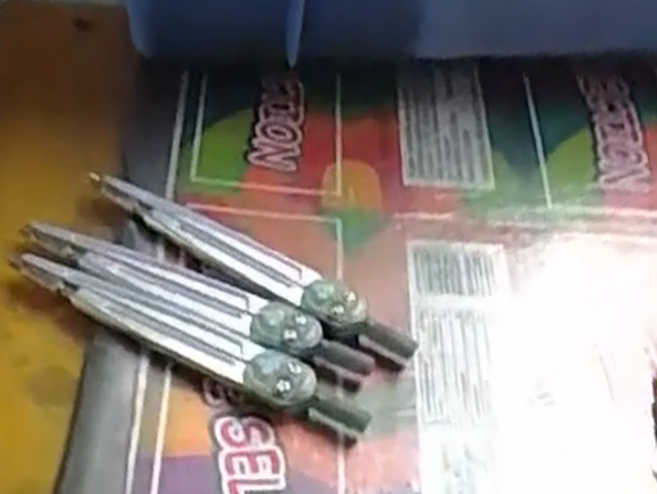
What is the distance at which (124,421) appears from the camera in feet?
0.808

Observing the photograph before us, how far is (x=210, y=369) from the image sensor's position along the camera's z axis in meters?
0.261

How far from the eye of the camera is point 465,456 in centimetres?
25.5

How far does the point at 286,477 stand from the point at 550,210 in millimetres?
131

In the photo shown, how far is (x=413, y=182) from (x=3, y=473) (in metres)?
0.160

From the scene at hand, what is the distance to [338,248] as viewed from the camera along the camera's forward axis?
0.990ft

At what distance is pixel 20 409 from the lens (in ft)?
0.822

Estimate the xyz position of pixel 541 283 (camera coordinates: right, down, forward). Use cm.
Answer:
(6.2, 1.2, 30.1)

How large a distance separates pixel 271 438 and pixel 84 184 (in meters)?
0.106

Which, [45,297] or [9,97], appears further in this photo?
[9,97]

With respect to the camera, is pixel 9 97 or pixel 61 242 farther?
pixel 9 97

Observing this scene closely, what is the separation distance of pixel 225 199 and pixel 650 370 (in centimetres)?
13.3

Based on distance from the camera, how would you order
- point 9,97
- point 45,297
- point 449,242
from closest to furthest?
point 45,297 < point 449,242 < point 9,97

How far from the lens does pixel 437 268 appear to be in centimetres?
30.0

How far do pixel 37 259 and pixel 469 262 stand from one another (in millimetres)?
130

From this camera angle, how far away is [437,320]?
28.6cm

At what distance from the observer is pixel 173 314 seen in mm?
268

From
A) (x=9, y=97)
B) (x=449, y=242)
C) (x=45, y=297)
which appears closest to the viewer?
(x=45, y=297)

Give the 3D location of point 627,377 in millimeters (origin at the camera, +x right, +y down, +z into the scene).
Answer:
(81, 37, 281)

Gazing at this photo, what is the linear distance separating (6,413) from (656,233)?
20.4 cm

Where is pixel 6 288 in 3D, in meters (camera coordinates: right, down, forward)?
(-0.094, 0.012, 0.274)

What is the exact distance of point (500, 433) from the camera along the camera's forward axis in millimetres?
264
